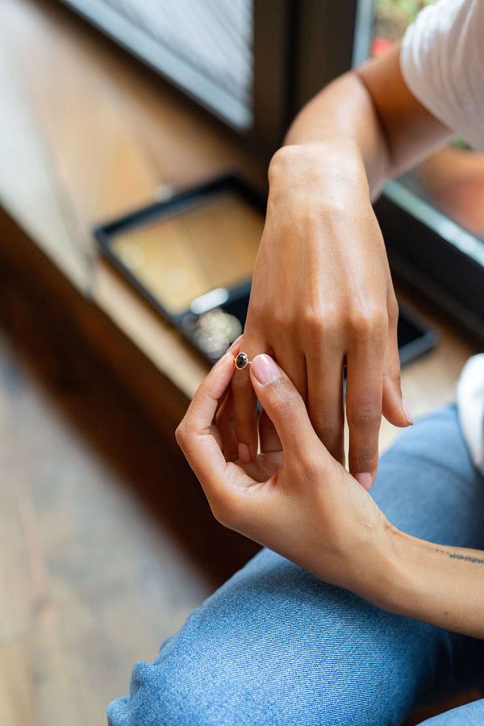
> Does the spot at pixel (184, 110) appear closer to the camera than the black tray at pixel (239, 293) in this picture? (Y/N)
N
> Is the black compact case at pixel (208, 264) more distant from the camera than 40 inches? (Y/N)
N
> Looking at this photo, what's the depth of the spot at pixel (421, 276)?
The depth is 66.0 centimeters.
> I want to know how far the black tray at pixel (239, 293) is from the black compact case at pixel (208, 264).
~5.5 centimeters
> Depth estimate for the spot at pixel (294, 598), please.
Somewhere near 41.7 centimeters.
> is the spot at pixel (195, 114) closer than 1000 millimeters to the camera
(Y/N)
Y
